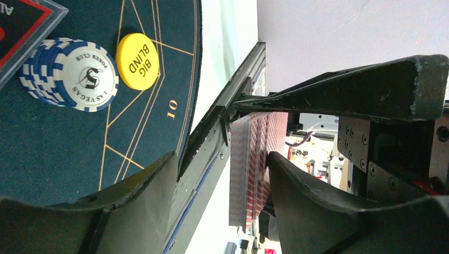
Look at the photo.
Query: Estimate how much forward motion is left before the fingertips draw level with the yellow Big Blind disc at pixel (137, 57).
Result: 9.5 cm
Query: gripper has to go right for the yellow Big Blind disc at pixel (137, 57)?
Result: nope
